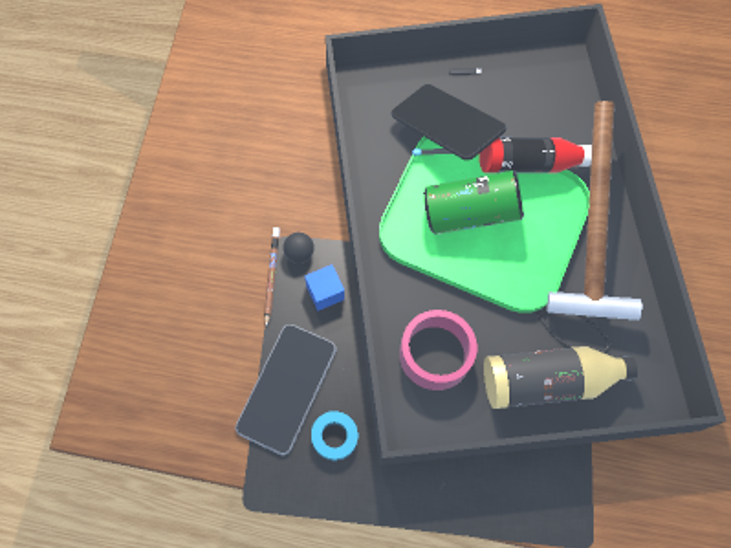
The phone at (449, 121) is at a depth of 108.8 cm.
The bottle at (554, 376) is at a depth of 97.5 cm.
The distance between the camera and the can at (473, 202) comes out to 102.9 cm.
Pixel (601, 310) is at a depth of 102.0 cm.
The camera sees pixel (272, 284) at a depth of 106.6 cm.
Pixel (444, 118) lies at roughly 109.5 cm from the camera.
Taking depth into account, the bottle at (554, 376) and the phone at (449, 121) are 36.8 cm apart.
